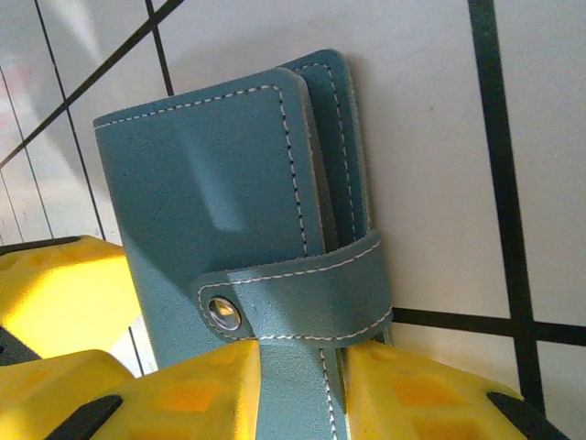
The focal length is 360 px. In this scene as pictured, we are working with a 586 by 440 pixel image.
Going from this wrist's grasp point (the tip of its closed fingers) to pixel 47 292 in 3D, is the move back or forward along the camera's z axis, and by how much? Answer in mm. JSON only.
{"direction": "forward", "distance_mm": 31}

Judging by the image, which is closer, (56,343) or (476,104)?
(476,104)

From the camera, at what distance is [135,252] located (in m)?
0.110

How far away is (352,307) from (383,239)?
0.019 m

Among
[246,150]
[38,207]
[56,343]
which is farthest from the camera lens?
[38,207]

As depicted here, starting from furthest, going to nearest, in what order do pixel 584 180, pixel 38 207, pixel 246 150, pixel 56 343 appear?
pixel 38 207 > pixel 56 343 > pixel 246 150 > pixel 584 180

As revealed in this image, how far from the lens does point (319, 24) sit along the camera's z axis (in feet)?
0.272

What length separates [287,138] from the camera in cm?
7.4

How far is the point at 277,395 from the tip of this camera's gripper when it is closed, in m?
0.012

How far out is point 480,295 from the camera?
74 millimetres

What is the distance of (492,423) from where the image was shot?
5.5cm

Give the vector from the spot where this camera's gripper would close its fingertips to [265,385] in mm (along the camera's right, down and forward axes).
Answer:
(-9, 9, 3)

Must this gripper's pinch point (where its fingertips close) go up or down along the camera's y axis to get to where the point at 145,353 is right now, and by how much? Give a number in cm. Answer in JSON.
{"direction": "down", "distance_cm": 3.9}

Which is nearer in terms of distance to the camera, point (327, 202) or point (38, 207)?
point (327, 202)

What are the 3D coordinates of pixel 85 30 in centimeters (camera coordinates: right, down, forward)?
(-9.1, -8.5, 15.8)

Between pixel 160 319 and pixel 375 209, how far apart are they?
0.074 metres

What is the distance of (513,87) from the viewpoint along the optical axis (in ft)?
0.203

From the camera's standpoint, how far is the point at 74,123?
191mm

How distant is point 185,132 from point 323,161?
1.35 inches

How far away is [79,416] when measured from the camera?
0.191 ft

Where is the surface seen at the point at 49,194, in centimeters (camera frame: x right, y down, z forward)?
(-16.8, -2.0, 24.8)

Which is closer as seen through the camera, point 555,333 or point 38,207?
point 555,333

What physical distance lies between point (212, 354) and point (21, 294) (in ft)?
0.279

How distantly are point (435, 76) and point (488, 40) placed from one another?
1.0cm

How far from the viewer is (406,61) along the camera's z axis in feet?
0.237

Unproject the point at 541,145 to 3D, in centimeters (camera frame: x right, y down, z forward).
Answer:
(4.3, -1.3, 6.1)

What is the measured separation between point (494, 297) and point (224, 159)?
0.064 m
